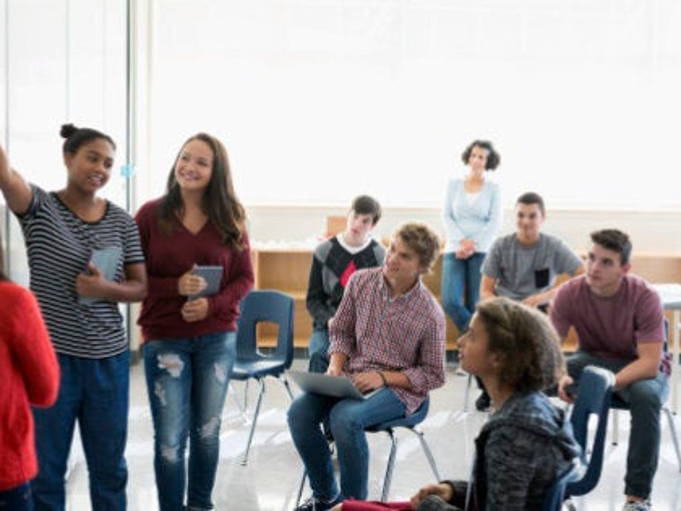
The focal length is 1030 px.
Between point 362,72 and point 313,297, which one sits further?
point 362,72

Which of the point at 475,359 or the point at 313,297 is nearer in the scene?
the point at 475,359

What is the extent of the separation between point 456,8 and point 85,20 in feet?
12.6

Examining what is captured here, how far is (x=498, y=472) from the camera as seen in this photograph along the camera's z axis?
240 centimetres

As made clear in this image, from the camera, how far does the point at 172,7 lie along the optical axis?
7631 mm

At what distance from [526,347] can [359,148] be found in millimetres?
5392

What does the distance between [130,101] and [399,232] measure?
3.42 meters

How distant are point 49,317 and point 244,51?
512cm

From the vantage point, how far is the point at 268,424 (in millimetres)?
5468

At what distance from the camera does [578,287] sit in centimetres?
423

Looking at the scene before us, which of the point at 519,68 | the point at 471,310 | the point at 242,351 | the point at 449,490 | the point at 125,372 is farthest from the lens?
the point at 519,68

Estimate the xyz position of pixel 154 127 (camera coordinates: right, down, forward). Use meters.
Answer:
(-1.39, -0.96, 7.65)

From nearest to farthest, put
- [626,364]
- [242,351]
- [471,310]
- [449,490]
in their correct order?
1. [449,490]
2. [626,364]
3. [242,351]
4. [471,310]

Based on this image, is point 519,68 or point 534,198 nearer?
point 534,198

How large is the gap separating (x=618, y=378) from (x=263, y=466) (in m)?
1.67

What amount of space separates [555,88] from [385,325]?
4.65 m

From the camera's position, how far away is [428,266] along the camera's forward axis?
3821 millimetres

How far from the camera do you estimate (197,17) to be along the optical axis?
25.2 ft

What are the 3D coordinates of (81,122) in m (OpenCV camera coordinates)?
(-1.17, -0.60, 4.62)

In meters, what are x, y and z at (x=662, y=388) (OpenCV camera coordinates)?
(1.26, 0.52, 4.06)

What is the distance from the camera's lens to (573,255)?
5491 mm

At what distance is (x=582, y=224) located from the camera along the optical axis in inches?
304

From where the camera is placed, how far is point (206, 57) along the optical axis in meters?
7.71
